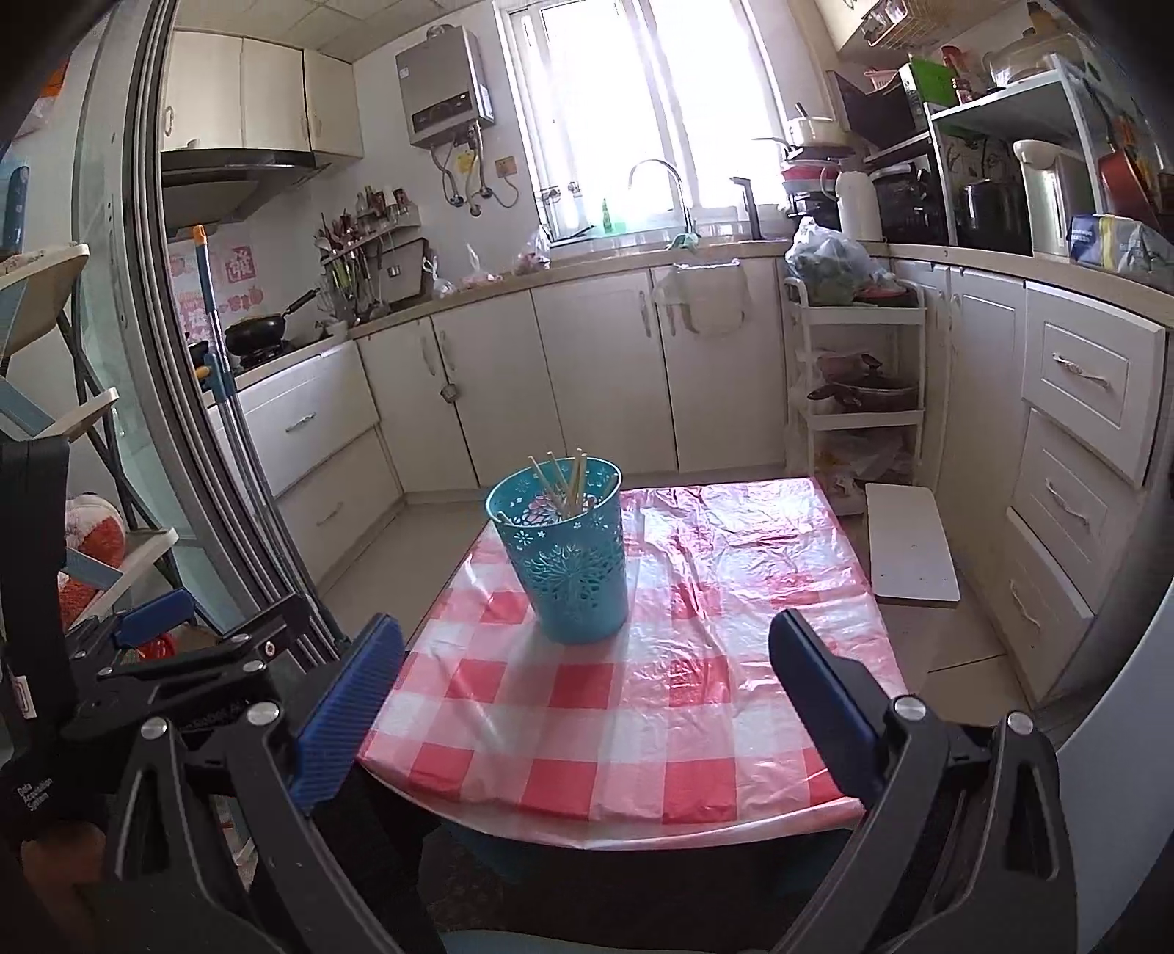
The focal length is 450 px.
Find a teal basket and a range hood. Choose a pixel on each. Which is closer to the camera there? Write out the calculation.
Teal basket: pixel (569, 564), depth ≈ 39.0 cm
Range hood: pixel (275, 170), depth ≈ 102.7 cm
Depths: 39.0 < 102.7
Answer: teal basket
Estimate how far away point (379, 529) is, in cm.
162.6
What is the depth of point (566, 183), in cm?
157.5
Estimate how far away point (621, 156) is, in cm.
148.1
